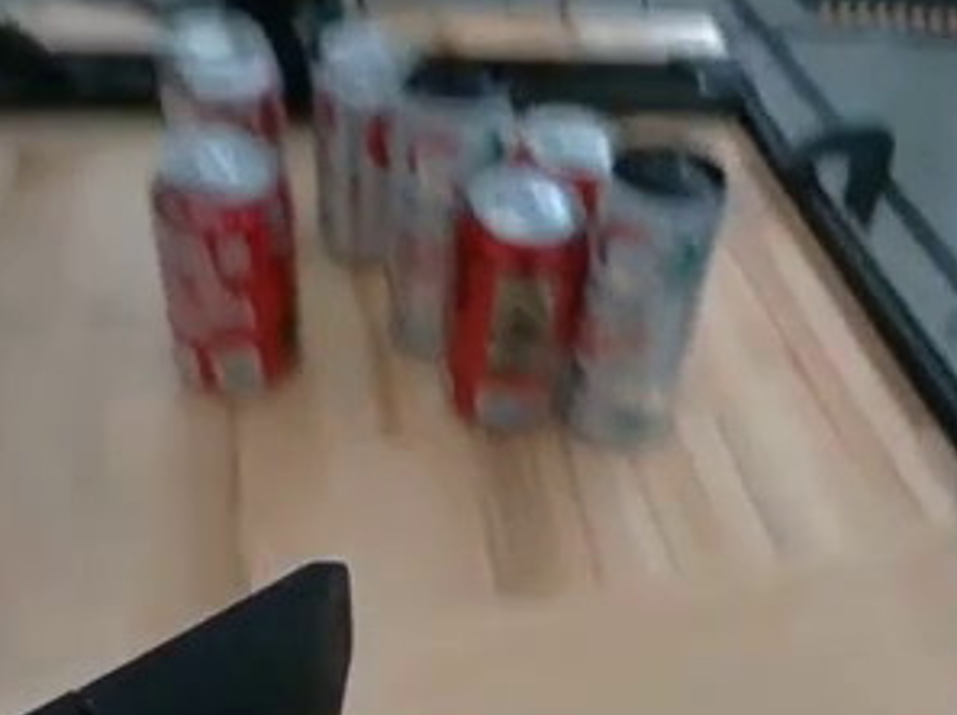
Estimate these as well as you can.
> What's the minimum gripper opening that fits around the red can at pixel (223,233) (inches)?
about 2.4 inches
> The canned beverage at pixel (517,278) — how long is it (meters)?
about 0.132 meters
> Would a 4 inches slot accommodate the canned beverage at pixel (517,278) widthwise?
yes
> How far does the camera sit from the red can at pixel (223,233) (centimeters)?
about 47.2 centimeters
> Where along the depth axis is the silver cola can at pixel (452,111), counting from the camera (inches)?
about 19.2 inches
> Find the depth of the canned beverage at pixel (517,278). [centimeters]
about 48.3 centimeters
